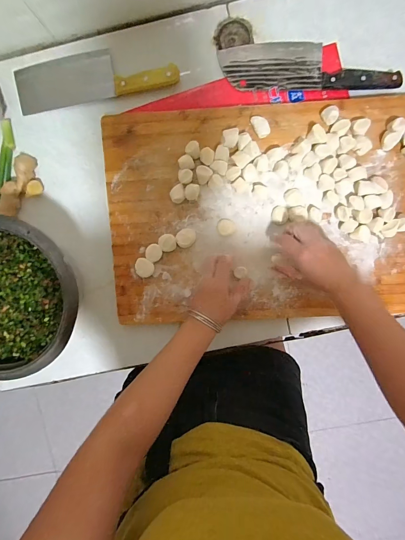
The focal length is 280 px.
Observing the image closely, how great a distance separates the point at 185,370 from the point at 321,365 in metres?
1.141

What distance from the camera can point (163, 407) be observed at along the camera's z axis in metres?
0.363

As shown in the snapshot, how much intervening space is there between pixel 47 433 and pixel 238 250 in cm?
148.8

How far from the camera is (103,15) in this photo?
0.475 m

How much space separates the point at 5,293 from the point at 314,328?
0.560 meters

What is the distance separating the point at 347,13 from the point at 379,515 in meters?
1.775

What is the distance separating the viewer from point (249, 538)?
0.220m

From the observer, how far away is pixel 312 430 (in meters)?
1.379

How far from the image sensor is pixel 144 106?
49.5 centimetres

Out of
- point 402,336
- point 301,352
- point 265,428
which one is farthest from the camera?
point 301,352

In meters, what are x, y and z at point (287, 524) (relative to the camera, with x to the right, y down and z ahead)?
(0.069, 0.206, 0.230)

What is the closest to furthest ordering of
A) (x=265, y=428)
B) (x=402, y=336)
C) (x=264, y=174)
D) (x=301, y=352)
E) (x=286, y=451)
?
(x=402, y=336)
(x=286, y=451)
(x=264, y=174)
(x=265, y=428)
(x=301, y=352)

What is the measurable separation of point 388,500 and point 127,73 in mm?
1782

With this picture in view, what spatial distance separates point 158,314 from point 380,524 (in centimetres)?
153.2

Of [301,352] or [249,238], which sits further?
[301,352]

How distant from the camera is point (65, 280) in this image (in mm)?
435

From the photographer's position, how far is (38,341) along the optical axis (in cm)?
47.4

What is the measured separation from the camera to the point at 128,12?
0.483 metres

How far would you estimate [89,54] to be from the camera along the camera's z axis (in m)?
0.515

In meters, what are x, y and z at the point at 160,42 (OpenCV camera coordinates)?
(-0.074, -0.396, 0.495)

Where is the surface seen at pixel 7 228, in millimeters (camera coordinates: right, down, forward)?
(-294, -63, 429)

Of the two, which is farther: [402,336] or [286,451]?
[286,451]
